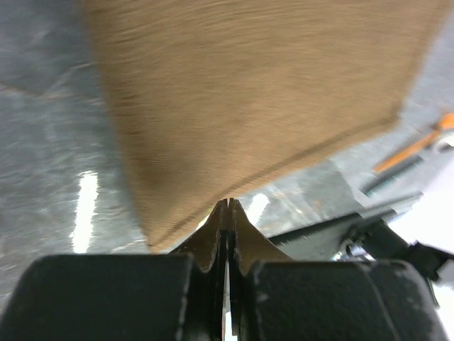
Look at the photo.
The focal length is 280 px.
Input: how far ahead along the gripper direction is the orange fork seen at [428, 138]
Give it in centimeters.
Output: Estimated 20.2 cm.
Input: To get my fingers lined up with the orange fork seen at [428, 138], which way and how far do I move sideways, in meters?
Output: Around 0.280 m right.
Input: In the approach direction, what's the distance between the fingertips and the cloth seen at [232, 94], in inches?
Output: Something like 1.3 in.
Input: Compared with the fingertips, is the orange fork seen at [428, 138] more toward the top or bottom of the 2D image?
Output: The orange fork seen at [428, 138] is nearer the top of the 2D image than the fingertips.
